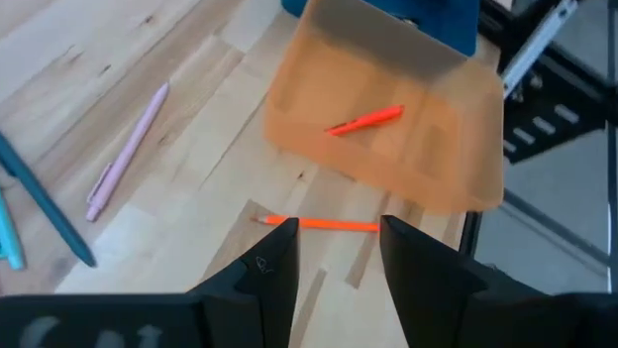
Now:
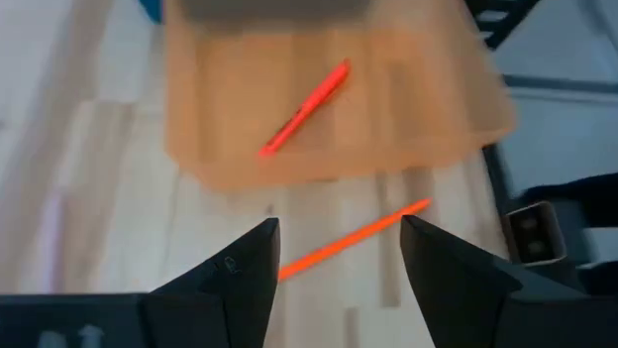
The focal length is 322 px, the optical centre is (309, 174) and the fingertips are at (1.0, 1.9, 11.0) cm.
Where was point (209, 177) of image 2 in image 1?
[274, 128]
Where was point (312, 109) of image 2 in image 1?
[363, 125]
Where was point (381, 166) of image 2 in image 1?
[392, 186]
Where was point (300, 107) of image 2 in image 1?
[356, 119]
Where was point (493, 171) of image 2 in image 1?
[466, 241]
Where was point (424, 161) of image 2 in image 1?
[422, 200]
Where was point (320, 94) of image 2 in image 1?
[373, 118]
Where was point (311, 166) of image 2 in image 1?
[347, 159]
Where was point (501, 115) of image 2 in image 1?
[491, 195]
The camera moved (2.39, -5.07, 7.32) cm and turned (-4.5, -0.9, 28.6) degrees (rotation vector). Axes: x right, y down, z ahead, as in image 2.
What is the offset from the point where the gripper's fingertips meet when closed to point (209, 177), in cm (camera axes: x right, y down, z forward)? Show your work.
In image 1: (274, 128)
Lens distortion: small
With the camera's turn undone = (274, 128) rotated by (4.5, 0.9, -28.6) degrees = (254, 125)
Shift in y = 125 − 177 = -52 px
Pixels from centre = 125 − 174 = -49 px
Depth = (focal length × move down − pixels from centre × move ahead) / shift = (322 × (-5.07) − (-49) × 7.32) / (-52) = (-1632.54 − (-358.68)) / (-52) = -1273.86 / (-52) = 24.5 cm
Right of the camera = (x − centre x) × depth / focal length = (209 − 309) × 24.5 / 322 = -7.6 cm
Down from the camera = (y − centre y) × depth / focal length = (177 − 174) × 24.5 / 322 = 0.2 cm
Offset = (right, down, depth) − fingertips = (-7.6, 0.2, 24.5) − (1.0, 1.9, 11.0) = (-8.6, -1.7, 13.5) cm
Between the fingers? no
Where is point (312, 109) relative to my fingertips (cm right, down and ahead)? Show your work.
In image 1: (363, 125)
Lens distortion: small
With the camera's turn undone = (363, 125) rotated by (4.5, 0.9, -28.6) degrees = (332, 78)
Shift in y = 78 − 109 = -31 px
Pixels from centre = 78 − 174 = -96 px
Depth = (focal length × move down − pixels from centre × move ahead) / shift = (322 × (-5.07) − (-96) × 7.32) / (-31) = (-1632.54 − (-702.72)) / (-31) = -929.82 / (-31) = 30.0 cm
Right of the camera = (x − centre x) × depth / focal length = (312 − 309) × 30.0 / 322 = 0.3 cm
Down from the camera = (y − centre y) × depth / focal length = (109 − 174) × 30.0 / 322 = -6.1 cm
Offset = (right, down, depth) − fingertips = (0.3, -6.1, 30.0) − (1.0, 1.9, 11.0) = (-0.7, -8.0, 19.0) cm
Between the fingers? no
